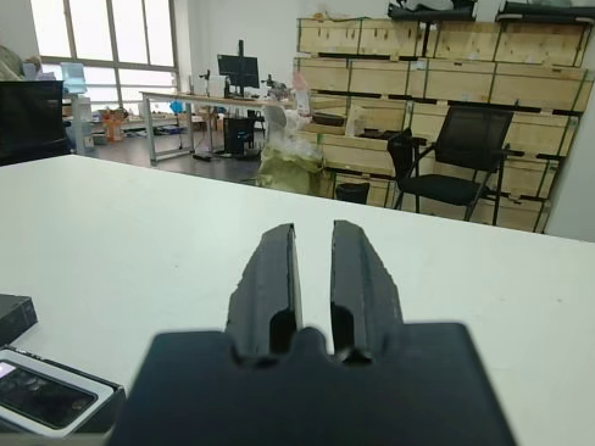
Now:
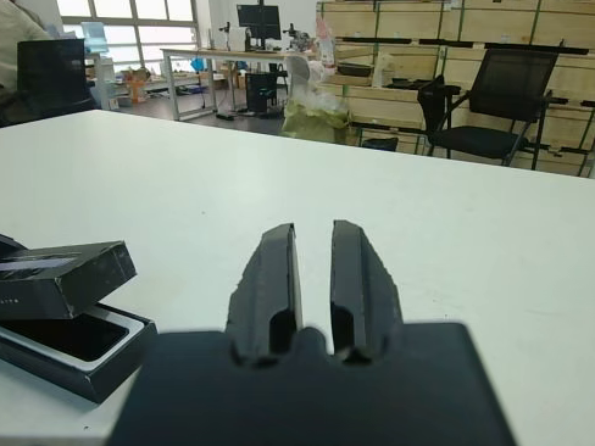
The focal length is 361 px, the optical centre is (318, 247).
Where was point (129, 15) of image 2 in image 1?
[110, 58]
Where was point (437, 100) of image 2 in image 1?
[405, 150]
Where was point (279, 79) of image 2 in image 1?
[257, 124]
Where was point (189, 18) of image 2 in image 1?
[170, 64]
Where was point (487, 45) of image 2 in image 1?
[449, 102]
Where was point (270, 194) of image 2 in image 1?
[244, 245]
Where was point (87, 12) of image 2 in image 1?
[67, 53]
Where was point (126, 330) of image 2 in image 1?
[94, 396]
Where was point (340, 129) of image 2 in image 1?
[315, 174]
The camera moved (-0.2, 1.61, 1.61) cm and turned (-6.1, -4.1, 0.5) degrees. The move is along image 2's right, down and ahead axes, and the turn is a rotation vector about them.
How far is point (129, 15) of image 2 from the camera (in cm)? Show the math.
Same point in image 1: (110, 58)
Lens distortion: small
Corrected for the turn = (110, 58) rotated by (6.1, 4.1, -0.5) degrees = (130, 17)
Disparity in y = 17 - 15 = 2 px, too small to triangulate
Estimated depth ~ 456.9 cm
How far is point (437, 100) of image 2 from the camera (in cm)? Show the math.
Same point in image 1: (405, 150)
Lens distortion: small
Corrected for the turn = (405, 150) rotated by (6.1, 4.1, -0.5) degrees = (435, 104)
Disparity in y = 104 - 100 = 4 px, too small to triangulate
Estimated depth ~ 212.2 cm
